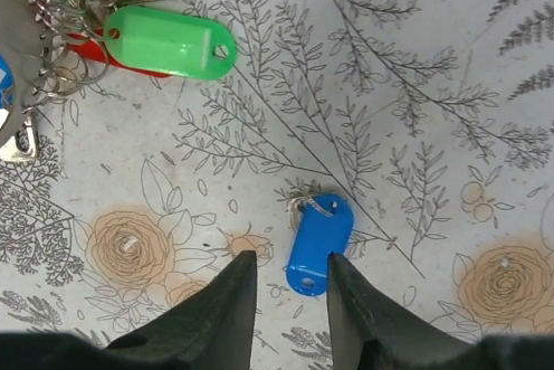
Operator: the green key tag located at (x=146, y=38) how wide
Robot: 0.022 meters
